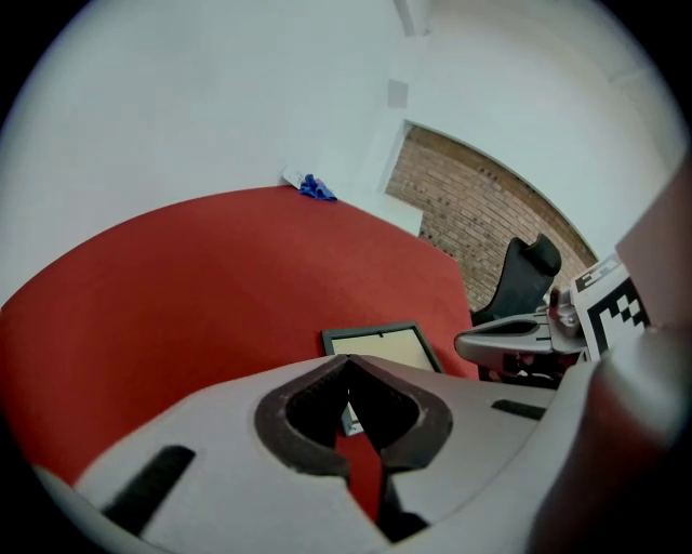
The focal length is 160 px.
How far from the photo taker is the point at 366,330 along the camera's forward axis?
205mm

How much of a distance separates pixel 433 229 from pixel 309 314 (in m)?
1.630

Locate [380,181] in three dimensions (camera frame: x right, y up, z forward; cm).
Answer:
(29.9, 84.1, 131.5)

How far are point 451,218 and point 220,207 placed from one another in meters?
1.700

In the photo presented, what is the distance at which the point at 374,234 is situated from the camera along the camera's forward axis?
496mm

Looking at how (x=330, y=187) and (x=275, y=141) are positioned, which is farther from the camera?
(x=330, y=187)

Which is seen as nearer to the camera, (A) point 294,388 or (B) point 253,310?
(A) point 294,388

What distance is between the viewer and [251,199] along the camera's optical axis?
0.445m

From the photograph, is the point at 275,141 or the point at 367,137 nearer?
the point at 275,141

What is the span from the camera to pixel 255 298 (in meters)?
0.203

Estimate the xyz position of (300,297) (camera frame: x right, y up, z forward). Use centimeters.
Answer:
(-6.6, -3.0, 22.9)

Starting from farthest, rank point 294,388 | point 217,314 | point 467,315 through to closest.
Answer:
point 467,315
point 217,314
point 294,388

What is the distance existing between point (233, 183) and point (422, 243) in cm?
71.3

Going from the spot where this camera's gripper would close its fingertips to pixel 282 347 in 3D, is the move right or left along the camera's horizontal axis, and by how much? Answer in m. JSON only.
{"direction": "left", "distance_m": 0.079}

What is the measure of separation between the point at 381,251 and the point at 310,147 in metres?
0.634

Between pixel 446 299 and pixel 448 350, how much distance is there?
147mm

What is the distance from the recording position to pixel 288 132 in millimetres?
496

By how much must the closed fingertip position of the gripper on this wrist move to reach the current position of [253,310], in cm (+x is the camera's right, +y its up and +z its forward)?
(-12.6, 1.0, 7.9)

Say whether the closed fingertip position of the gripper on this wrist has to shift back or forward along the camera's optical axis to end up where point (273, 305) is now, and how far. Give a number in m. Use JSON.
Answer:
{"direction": "forward", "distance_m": 0.094}

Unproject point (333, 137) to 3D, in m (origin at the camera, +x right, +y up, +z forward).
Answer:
(-0.067, 0.732, 0.713)

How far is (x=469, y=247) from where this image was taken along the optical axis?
1.370m

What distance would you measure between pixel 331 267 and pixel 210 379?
24.3 centimetres

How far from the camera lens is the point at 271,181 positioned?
58.0 centimetres

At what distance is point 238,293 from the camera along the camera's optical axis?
198 mm

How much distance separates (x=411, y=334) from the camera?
0.735 ft

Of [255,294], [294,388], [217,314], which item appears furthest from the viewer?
[255,294]

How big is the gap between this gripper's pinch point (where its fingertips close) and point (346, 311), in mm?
126
